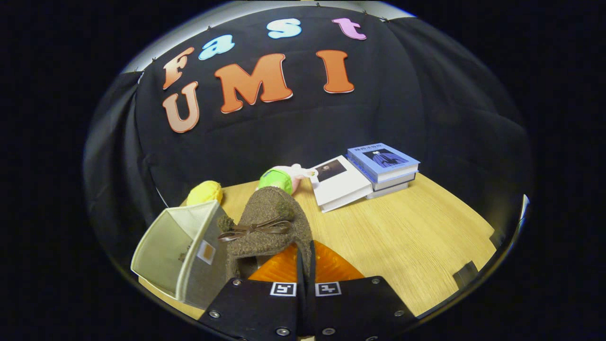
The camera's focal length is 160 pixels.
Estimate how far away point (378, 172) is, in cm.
38.5
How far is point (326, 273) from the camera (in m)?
0.080
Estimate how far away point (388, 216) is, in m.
0.358
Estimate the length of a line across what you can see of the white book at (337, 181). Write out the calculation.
True size ≈ 16.1 cm
Edges: (314, 192), (360, 172)
Size in pixels = sqrt((360 - 314)^2 + (192 - 172)^2) = 50 px
